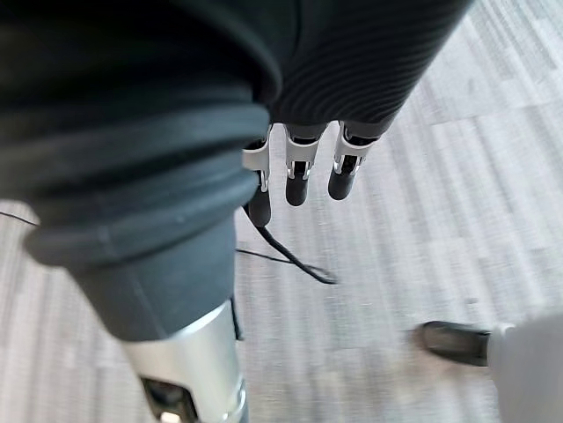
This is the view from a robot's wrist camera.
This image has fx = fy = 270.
estimated depth of the spot at (500, 191): 54 cm
the spot at (367, 292) distance from lens: 53 cm
farther item, the spot at (425, 104) vs the spot at (263, 199): the spot at (425, 104)
estimated depth of the spot at (244, 281): 60 cm
